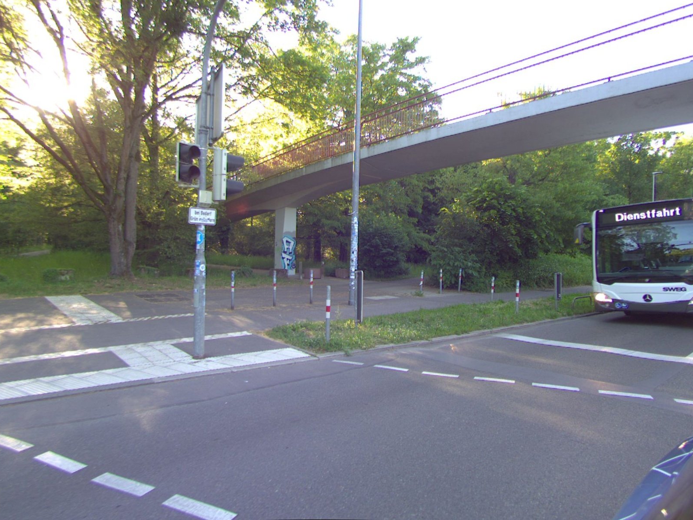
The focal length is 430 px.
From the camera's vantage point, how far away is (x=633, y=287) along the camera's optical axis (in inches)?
437

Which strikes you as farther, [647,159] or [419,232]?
[647,159]

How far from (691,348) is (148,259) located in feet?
64.7

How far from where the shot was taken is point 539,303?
14.1 m

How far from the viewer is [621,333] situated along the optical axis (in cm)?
928

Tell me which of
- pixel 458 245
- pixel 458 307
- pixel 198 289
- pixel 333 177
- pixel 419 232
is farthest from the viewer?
pixel 419 232

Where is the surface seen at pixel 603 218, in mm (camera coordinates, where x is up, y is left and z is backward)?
(1051, -6779, -11798)

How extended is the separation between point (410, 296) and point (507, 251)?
6.92 metres

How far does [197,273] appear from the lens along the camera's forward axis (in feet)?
60.3

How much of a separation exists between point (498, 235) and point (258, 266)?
1743 centimetres

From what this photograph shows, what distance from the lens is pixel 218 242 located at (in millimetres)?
50572

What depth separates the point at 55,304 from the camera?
33.2 feet

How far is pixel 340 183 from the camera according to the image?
70.2 ft

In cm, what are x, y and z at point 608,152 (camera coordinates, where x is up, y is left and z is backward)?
(1334, -3375, -5748)

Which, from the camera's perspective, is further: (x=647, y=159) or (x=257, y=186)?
(x=647, y=159)

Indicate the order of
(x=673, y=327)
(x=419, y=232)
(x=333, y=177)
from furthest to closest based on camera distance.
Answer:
1. (x=419, y=232)
2. (x=333, y=177)
3. (x=673, y=327)

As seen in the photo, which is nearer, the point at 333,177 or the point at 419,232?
the point at 333,177

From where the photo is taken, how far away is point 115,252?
51.3ft

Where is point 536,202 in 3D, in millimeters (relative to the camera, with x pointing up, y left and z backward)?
(2513, -8545, -19899)

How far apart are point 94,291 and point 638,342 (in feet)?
45.4

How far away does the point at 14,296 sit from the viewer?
37.1ft

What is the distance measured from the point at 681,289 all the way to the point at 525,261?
9310 millimetres

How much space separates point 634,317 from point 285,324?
9658 millimetres
